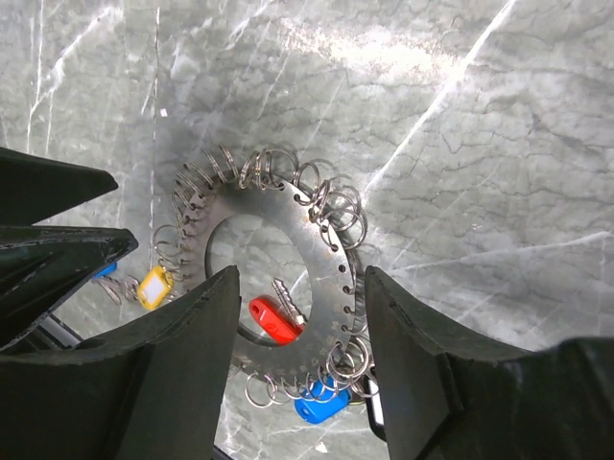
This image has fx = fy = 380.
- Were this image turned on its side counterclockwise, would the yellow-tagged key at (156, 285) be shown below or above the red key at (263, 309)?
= below
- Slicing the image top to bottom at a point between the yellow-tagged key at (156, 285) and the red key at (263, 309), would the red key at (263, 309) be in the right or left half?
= right
